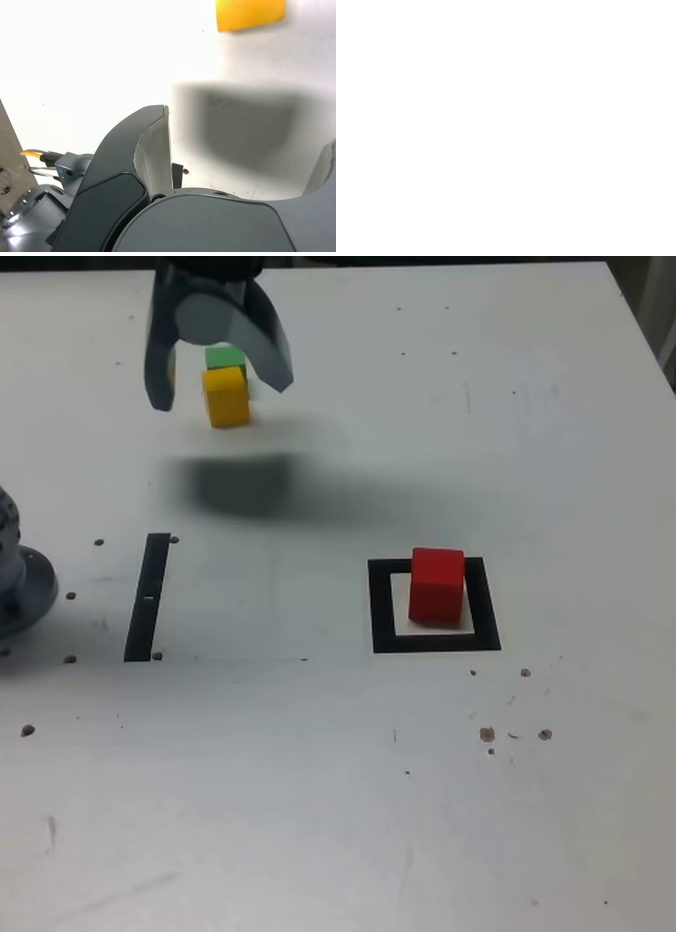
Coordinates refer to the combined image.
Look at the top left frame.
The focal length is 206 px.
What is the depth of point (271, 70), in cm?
17.6
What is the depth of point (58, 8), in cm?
20.8
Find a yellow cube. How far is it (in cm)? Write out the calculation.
Location: (252, 13)
Opposite edges: (215, 15), (285, 15)
Size in the image = 285 - 215 = 70 px
True size ~ 4.1 cm
Depth = focal length * true size / size in the image = 206 * 4.1 / 70 = 12.1 cm
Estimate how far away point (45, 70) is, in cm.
25.7
